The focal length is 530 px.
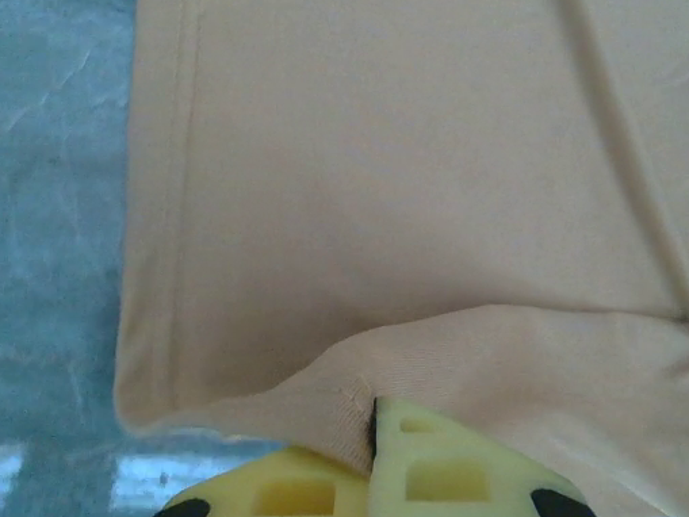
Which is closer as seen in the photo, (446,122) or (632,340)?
(446,122)

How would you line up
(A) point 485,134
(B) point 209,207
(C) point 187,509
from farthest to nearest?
(A) point 485,134 → (B) point 209,207 → (C) point 187,509

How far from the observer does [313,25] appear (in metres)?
0.164

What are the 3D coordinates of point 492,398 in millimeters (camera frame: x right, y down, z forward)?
(50, 47, 179)

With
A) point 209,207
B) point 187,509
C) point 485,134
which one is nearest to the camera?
point 187,509

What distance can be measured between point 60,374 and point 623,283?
7.91 inches

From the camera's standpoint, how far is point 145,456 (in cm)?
16.7

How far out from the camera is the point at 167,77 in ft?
0.508

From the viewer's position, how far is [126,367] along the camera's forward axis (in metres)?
0.160

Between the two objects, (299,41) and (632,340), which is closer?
(299,41)

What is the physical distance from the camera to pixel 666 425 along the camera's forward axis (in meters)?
0.206

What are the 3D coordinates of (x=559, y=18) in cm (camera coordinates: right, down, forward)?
(7.9, -8.8, 18.7)

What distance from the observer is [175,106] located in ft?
0.513

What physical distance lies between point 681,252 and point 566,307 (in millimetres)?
59

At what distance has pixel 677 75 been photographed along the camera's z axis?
0.204 meters

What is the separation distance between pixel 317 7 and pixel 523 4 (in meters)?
0.075

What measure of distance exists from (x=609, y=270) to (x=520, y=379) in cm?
6.0

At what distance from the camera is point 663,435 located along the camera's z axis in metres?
0.205

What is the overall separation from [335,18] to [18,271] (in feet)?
0.393

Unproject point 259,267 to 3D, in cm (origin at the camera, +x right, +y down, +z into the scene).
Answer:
(-2.7, 0.3, 16.8)

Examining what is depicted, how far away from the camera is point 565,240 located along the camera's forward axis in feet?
0.650

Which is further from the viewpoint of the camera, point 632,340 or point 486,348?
point 632,340

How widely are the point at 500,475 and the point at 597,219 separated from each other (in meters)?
0.162
